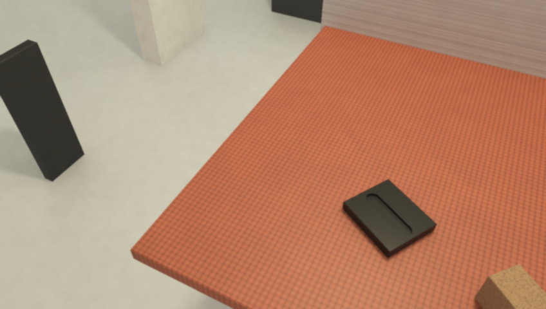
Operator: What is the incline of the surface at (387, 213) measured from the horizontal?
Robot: 1 deg
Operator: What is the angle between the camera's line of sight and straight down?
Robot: 46 deg
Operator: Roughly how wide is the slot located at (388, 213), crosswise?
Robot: 26 mm
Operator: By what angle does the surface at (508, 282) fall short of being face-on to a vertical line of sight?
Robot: 0 deg
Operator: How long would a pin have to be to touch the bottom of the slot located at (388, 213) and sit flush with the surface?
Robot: 6 mm
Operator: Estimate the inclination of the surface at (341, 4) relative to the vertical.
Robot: 0 deg
